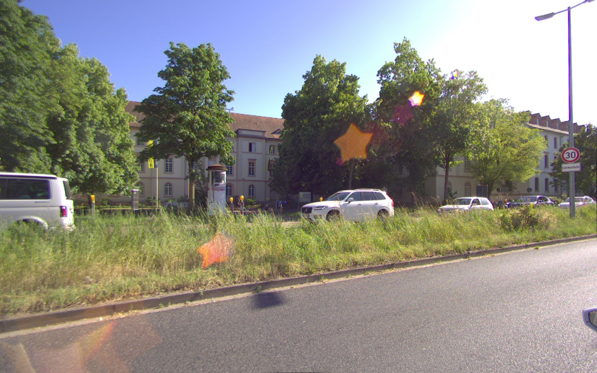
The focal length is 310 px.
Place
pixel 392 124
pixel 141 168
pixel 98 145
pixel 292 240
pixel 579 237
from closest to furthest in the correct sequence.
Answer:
pixel 292 240
pixel 579 237
pixel 392 124
pixel 98 145
pixel 141 168

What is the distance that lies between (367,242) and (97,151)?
1489 inches

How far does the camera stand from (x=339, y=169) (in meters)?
31.7

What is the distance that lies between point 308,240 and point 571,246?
7.67m

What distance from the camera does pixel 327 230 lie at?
7143 mm

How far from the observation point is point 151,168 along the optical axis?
1991 inches

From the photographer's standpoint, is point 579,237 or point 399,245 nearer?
point 399,245

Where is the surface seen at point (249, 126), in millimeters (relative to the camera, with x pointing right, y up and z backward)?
(-10190, 11889, -60803)

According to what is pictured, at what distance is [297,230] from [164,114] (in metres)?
19.2

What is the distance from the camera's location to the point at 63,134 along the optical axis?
3209cm

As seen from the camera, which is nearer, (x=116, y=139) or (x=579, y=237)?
(x=579, y=237)

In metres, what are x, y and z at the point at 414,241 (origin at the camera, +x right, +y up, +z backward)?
(2.68, -1.20, -7.18)

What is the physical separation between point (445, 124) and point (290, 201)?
661 inches

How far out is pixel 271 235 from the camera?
5.87 m

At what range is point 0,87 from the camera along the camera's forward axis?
17.3 meters

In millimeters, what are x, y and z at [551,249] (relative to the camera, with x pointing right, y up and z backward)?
(6642, -1546, -8112)

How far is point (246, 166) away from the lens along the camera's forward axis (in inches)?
2246

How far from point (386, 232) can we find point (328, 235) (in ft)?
6.03

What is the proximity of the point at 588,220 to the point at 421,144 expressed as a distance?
54.2ft

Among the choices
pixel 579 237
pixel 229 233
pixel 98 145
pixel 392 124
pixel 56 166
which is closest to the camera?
pixel 229 233

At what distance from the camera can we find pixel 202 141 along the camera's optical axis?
20.6m

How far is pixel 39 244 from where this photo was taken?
14.2 ft

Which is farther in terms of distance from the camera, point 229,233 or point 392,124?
point 392,124
